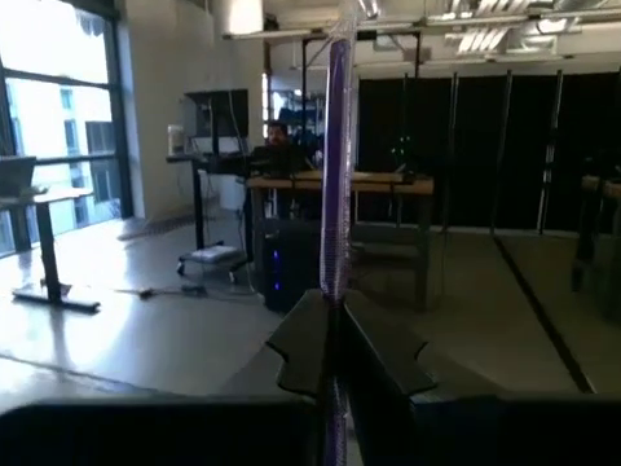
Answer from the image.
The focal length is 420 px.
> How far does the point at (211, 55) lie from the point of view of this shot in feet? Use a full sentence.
From where the picture was taken, the point at (211, 55) is about 17.1 feet away.
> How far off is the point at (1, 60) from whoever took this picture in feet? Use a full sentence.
The distance from the camera to the point at (1, 60) is 11.7 feet.
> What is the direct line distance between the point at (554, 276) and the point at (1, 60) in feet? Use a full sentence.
The Euclidean distance from the point at (554, 276) to the point at (1, 60) measures 16.9 feet.
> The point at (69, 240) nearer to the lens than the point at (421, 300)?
Nope
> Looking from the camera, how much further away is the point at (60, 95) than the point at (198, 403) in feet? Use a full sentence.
From the viewpoint, the point at (60, 95) is farther than the point at (198, 403) by approximately 13.3 feet.
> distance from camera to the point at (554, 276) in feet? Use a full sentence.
The distance between the camera and the point at (554, 276) comes out to 11.9 feet.
